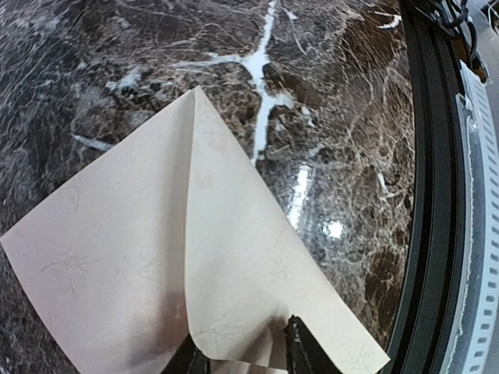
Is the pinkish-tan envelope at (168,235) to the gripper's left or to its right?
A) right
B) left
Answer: B
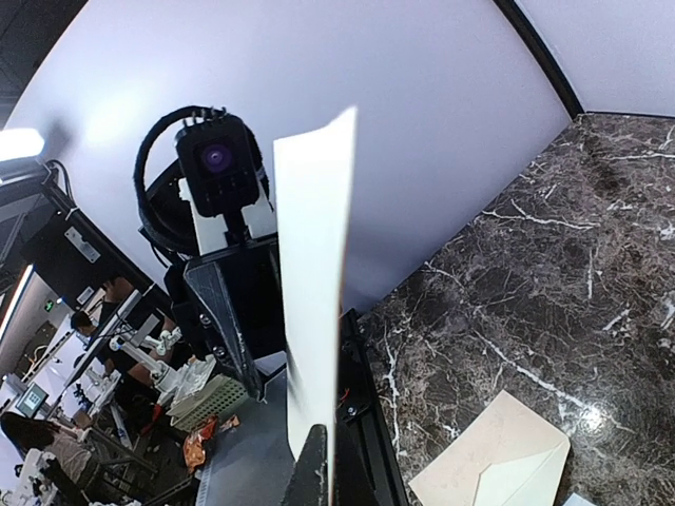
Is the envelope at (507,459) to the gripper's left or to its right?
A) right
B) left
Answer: A
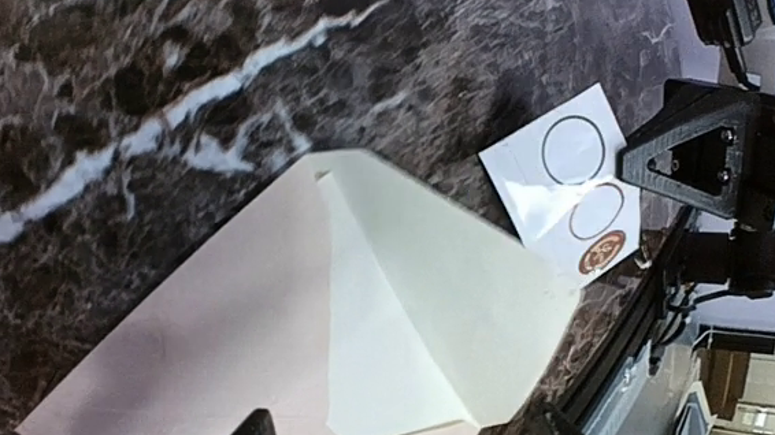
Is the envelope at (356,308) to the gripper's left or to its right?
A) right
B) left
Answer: B
